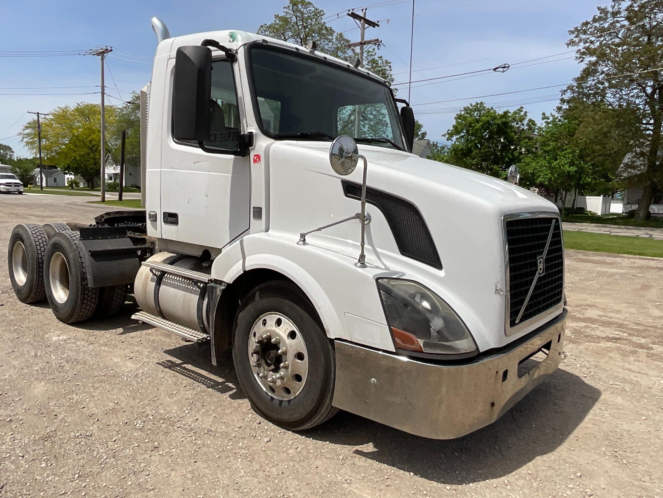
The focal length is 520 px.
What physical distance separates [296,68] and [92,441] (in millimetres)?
3096

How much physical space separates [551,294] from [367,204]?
5.04 feet

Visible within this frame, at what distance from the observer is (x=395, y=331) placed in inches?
115

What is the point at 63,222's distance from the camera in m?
18.7

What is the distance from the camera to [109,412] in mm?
3804

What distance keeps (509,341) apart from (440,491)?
3.15 feet

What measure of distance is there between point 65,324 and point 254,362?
3.40 metres

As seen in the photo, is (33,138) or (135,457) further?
(33,138)

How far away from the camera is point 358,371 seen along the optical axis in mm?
3074

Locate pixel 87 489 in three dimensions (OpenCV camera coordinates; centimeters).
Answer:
(-136, 134, 287)

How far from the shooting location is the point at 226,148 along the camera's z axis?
158 inches

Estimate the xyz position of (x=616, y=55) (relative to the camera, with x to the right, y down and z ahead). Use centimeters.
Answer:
(1780, -1209, 3248)

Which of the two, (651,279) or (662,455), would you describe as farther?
(651,279)

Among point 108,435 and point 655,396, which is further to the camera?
point 655,396

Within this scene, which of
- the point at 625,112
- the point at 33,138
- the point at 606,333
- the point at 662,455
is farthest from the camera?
the point at 33,138

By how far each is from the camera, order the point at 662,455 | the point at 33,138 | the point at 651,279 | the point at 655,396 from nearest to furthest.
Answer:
1. the point at 662,455
2. the point at 655,396
3. the point at 651,279
4. the point at 33,138

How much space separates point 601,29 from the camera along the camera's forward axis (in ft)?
112

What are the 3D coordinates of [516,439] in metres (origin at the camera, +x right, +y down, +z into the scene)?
(1.31, 1.34, 3.67)

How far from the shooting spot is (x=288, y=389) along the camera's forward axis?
11.6 ft

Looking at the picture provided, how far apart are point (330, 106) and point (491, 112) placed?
31.8m

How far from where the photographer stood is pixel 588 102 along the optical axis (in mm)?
34230

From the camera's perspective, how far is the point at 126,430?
11.6 feet

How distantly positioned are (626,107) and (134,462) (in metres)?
36.5
